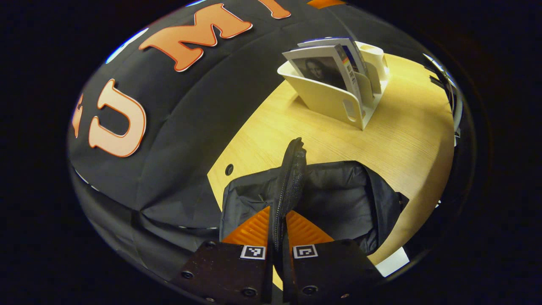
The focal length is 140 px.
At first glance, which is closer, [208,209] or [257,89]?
[257,89]

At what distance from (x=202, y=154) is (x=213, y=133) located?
0.136 metres

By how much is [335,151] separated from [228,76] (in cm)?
50.3

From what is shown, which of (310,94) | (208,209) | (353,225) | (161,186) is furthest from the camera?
(208,209)

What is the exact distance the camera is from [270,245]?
0.241 ft

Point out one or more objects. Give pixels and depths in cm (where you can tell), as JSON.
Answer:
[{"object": "table", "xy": [406, 140]}, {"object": "rack", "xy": [330, 100], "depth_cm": 28.7}]

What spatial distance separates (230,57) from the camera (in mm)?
384

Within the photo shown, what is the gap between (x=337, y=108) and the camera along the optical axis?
0.303m

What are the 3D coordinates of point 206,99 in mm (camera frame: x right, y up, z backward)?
(-257, 251, -450)

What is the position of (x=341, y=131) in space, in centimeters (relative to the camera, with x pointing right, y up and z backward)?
(20.2, 7.8, -34.5)

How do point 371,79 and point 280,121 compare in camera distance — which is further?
point 280,121

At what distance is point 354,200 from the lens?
234mm

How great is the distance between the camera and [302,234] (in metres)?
0.085

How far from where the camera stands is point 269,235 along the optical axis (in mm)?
86

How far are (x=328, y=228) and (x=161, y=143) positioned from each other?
0.665 metres

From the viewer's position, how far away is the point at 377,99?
29.5cm

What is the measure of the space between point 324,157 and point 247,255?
33.4 cm

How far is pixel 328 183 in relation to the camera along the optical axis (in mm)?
282
